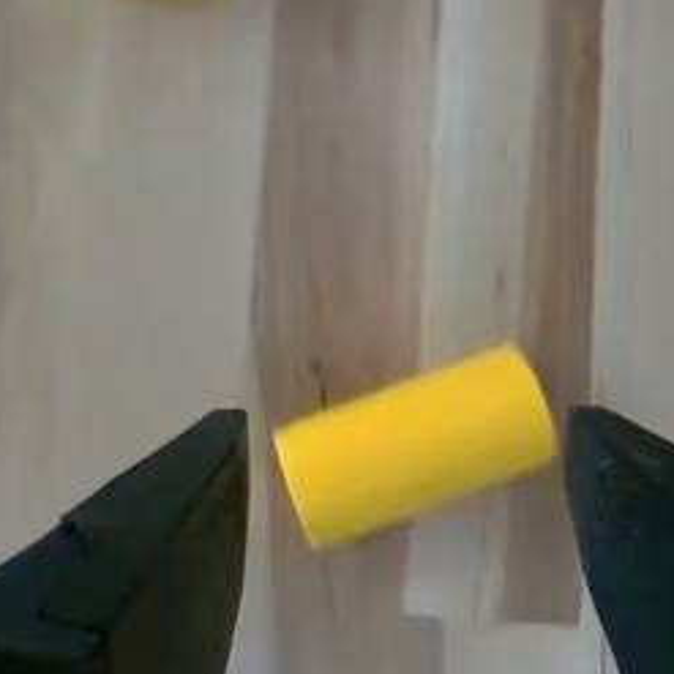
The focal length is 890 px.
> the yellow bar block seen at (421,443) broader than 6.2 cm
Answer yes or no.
no
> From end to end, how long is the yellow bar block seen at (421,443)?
approx. 6.1 cm
